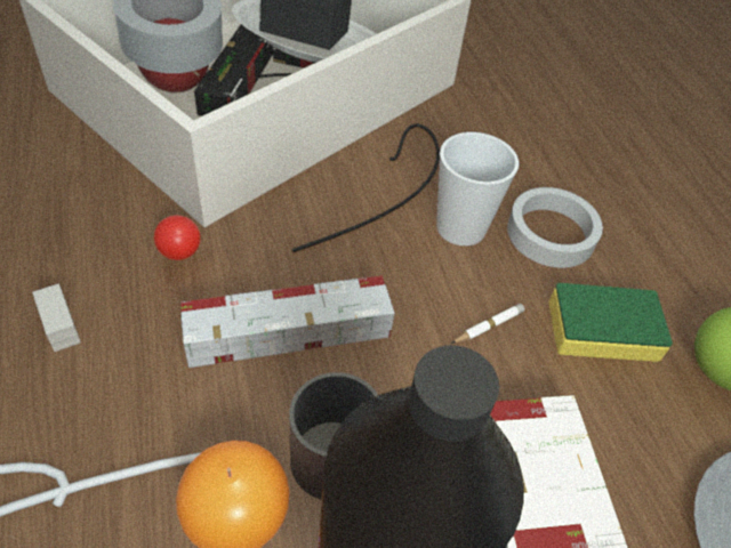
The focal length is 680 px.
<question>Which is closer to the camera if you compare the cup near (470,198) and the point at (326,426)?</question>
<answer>The point at (326,426).</answer>
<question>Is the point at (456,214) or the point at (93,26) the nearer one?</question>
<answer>The point at (456,214).</answer>
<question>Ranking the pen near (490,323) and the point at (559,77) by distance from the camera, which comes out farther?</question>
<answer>The point at (559,77).</answer>
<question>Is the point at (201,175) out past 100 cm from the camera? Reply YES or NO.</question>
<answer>NO.</answer>
